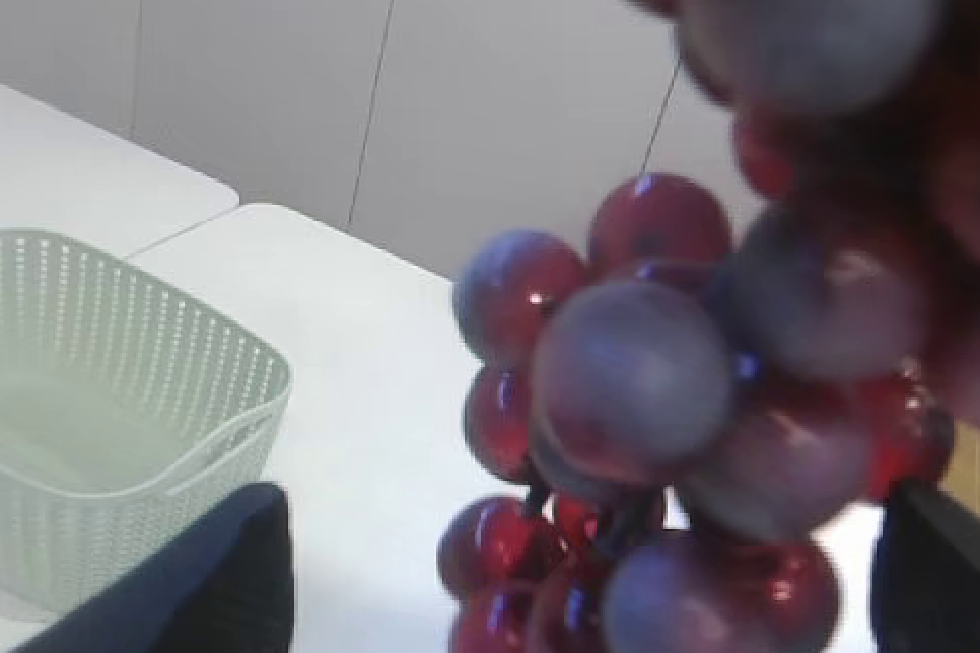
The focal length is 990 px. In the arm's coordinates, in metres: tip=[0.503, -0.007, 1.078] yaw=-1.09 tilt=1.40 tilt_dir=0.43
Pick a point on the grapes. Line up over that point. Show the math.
Grapes: pixel (686, 420)
Going straight down, the gripper lands at: (583, 548)
Gap right in the picture ≈ 0.000 m
Gap up in the picture ≈ -0.015 m (measured parallel to the ground, though from here the point appears above the landing spot)
Picture right, in the arm's axes = (cos(yaw), sin(yaw)) = (cos(-1.09), sin(-1.09)) = (0.462, -0.887)
Picture up, in the arm's axes = (-sin(yaw), cos(yaw)) = (0.887, 0.462)
Move = gap right * picture right + gap up * picture up = 0.000 * (0.462, -0.887) + (-0.015) * (0.887, 0.462) = (-0.013, -0.007) m
Target = tip + move = (0.503, -0.007) + (-0.013, -0.007) = (0.490, -0.014) m
Distance to move = sqrt((-0.013)^2 + (-0.007)^2) = 0.015 m
Lined up before moving (within 0.02 m)? 0.015 < 0.02, so yes
